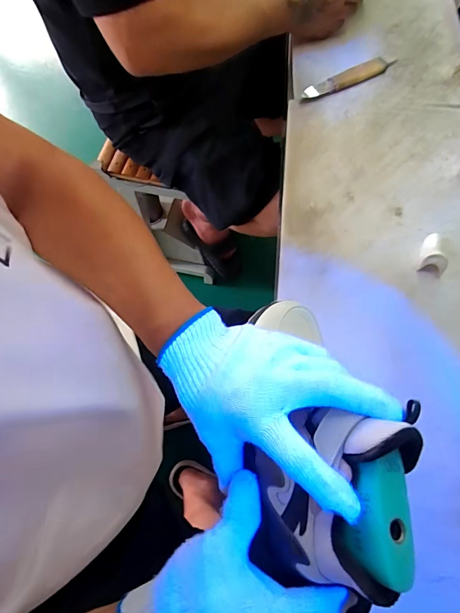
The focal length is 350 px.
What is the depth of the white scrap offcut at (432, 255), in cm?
44.3
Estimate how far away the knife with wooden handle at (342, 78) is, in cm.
58.2
